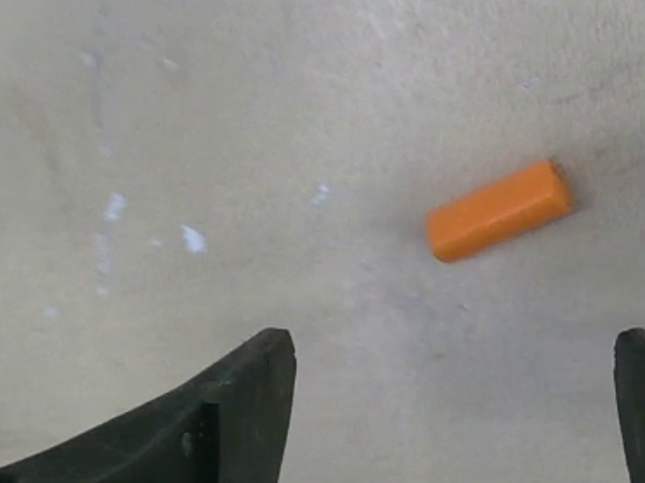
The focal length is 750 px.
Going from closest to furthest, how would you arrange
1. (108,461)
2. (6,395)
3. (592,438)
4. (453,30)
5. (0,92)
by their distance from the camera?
(108,461)
(453,30)
(592,438)
(0,92)
(6,395)

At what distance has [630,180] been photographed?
5.89 inches

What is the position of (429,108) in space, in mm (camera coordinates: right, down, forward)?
(23, -29, 161)

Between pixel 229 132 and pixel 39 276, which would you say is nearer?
pixel 229 132

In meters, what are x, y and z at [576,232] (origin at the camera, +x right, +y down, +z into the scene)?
(0.055, -0.002, 0.158)

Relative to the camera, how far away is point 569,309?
6.49 inches

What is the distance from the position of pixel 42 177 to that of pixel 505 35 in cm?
12.3

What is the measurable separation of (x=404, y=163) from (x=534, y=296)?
42 millimetres

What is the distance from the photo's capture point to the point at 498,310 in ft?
0.563

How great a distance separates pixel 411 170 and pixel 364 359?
0.170ft

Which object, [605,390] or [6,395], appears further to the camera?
[6,395]

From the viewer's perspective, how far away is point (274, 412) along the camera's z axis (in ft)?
0.448

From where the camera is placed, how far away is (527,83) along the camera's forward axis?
0.151m

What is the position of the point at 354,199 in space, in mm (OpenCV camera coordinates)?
(8, -10, 175)

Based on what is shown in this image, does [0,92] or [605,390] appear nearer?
[605,390]

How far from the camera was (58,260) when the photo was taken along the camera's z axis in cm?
21.3

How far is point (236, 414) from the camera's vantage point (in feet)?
0.373

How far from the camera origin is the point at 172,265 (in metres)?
0.200

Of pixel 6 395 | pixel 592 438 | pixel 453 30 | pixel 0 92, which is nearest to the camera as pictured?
pixel 453 30

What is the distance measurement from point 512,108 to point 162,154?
0.085 meters

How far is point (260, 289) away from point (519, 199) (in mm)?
72

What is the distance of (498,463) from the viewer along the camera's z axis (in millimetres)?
187

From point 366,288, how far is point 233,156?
4.4 centimetres
